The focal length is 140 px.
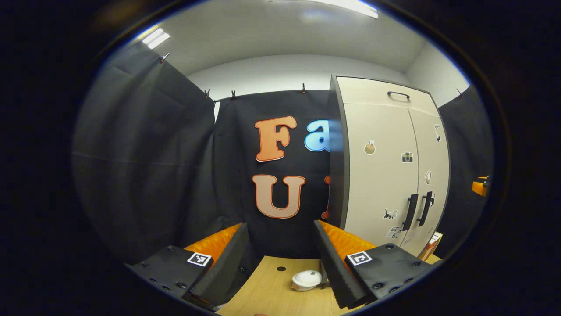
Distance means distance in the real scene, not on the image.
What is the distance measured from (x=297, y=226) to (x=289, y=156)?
1.675ft

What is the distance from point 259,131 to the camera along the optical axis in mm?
909

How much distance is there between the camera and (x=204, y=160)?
851 millimetres

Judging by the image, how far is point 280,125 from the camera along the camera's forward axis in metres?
0.90

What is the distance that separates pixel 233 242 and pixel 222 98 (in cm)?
128.8

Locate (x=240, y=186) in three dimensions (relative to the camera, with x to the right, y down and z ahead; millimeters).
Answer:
(-270, 202, 916)

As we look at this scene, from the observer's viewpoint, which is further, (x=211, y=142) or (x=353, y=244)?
(x=211, y=142)

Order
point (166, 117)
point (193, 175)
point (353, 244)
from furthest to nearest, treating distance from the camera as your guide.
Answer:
point (193, 175) > point (166, 117) > point (353, 244)

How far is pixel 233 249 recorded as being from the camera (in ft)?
0.29

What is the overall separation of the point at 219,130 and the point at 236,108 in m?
0.23

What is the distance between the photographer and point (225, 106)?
3.266ft

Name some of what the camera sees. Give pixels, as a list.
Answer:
- small white bowl [307,279]
- shoe cabinet [385,175]

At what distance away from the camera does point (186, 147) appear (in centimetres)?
69.9

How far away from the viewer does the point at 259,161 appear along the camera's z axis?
35.14 inches

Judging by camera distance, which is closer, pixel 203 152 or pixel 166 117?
pixel 166 117

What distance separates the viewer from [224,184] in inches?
35.38

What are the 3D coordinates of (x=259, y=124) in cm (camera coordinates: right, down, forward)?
(-14.5, -28.2, 92.6)

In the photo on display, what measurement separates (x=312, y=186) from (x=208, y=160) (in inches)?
28.29
